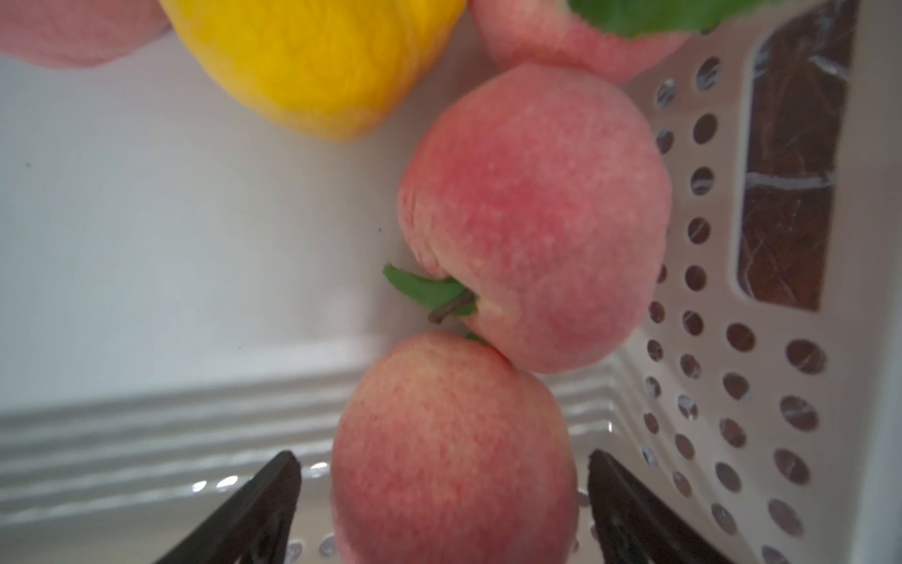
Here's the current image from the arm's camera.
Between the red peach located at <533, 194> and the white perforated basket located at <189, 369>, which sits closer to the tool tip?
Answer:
The red peach
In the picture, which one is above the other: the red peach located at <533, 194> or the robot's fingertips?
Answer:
The red peach located at <533, 194>
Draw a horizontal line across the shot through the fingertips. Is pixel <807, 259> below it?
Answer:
No
